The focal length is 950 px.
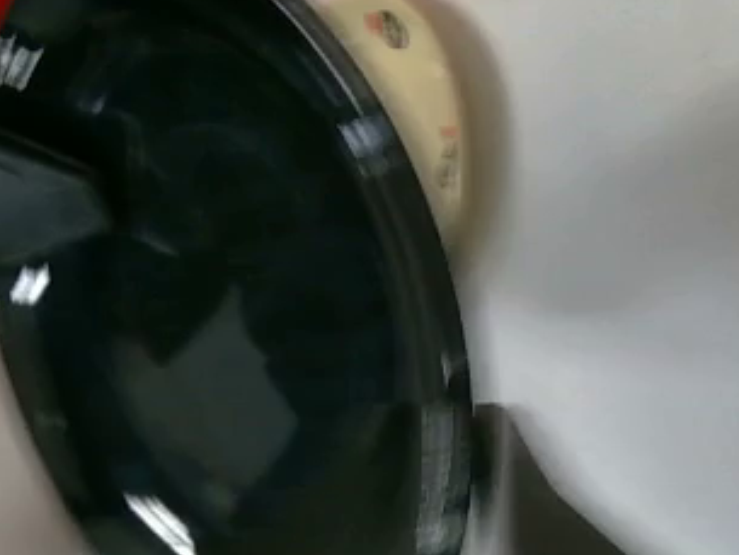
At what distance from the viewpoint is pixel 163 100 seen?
19.5 centimetres

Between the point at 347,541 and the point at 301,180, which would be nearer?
the point at 347,541

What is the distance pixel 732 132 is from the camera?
26.2cm

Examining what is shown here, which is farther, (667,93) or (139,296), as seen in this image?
(667,93)

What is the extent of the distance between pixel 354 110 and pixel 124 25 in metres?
0.07

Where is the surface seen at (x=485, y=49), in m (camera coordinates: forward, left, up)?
(0.354, -0.044, 0.085)

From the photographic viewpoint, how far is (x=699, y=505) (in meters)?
0.27

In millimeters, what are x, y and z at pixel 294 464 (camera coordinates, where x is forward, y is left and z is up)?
(193, 15, -38)

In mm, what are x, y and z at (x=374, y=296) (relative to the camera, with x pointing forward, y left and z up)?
(168, -1, -3)

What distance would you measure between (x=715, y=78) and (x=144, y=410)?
0.18m

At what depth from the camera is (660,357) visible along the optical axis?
28.6 centimetres

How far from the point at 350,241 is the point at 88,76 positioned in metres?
0.07

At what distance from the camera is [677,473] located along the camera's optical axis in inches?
11.04

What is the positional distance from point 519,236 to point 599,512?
10.0cm

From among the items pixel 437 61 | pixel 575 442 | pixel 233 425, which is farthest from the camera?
pixel 437 61

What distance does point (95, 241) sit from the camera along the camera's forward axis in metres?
0.22

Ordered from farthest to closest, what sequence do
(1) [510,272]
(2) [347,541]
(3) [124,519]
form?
(1) [510,272], (3) [124,519], (2) [347,541]

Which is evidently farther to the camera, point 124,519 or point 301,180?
point 124,519

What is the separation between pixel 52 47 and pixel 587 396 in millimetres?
195

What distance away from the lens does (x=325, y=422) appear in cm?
18.5

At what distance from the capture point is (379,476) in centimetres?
11.1

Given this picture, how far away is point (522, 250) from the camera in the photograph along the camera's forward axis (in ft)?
1.11

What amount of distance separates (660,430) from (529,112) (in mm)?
121
